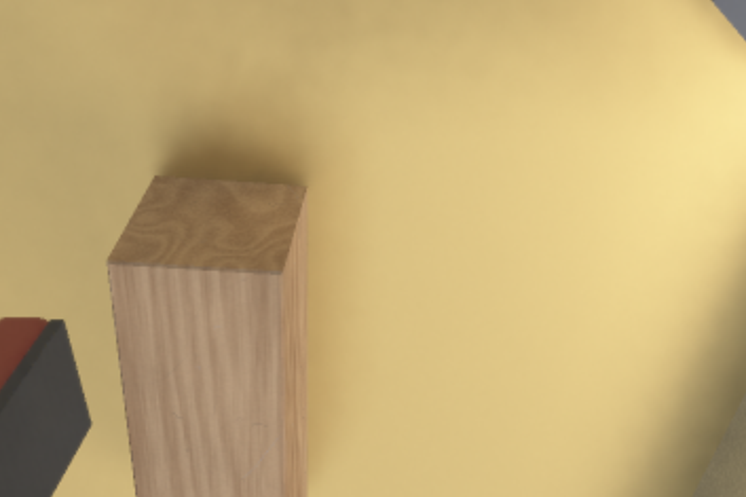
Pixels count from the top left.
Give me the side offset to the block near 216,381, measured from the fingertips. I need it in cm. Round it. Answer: 5 left
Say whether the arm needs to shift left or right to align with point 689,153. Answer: right
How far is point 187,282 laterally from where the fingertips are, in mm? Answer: 51 left
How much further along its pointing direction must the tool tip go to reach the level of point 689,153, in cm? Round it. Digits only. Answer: 7
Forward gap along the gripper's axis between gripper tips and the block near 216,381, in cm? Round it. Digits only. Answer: 4
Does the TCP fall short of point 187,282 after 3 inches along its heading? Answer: nope
